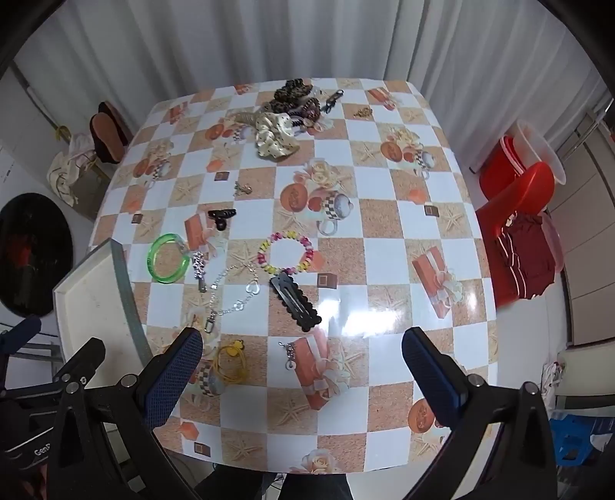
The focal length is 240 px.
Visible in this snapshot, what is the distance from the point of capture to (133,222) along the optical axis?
1.139 feet

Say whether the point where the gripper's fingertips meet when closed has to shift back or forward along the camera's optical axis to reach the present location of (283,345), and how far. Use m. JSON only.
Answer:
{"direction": "forward", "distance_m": 0.152}

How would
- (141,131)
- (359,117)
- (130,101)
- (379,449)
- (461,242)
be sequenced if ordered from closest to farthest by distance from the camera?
(379,449) → (461,242) → (359,117) → (141,131) → (130,101)

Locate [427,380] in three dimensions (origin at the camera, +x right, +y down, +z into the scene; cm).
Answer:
(5.2, 4.9, 7.9)

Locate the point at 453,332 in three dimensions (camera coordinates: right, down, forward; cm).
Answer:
(21.1, 9.7, 26.9)

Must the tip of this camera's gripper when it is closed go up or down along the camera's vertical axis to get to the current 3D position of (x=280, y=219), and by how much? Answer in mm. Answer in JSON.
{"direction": "up", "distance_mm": 98}

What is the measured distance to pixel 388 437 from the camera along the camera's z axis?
0.761 feet

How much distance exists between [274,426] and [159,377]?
24.0 centimetres

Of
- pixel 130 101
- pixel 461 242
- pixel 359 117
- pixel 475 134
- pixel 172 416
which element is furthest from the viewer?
pixel 475 134

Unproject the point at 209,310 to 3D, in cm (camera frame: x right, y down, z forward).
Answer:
(-12.3, 6.5, 29.8)

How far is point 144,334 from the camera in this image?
28.5cm

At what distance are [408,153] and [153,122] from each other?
60.6 cm

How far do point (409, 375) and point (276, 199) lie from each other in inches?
12.35

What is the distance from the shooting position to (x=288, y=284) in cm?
29.6

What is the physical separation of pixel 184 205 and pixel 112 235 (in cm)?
16.8

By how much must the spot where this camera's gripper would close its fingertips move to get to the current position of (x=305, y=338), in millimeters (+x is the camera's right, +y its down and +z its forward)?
(4, 57, 153)

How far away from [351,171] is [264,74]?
0.57 m

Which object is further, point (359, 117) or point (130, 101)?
point (130, 101)

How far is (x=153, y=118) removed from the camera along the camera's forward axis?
45.2 cm

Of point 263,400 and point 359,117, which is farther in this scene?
point 359,117

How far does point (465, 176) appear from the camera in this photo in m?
1.03

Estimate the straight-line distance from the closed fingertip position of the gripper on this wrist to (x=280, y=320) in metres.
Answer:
0.17

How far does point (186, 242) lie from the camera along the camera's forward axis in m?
0.33

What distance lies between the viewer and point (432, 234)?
1.041 feet

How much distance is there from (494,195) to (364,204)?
46.31 inches

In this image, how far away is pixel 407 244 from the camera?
0.32 metres
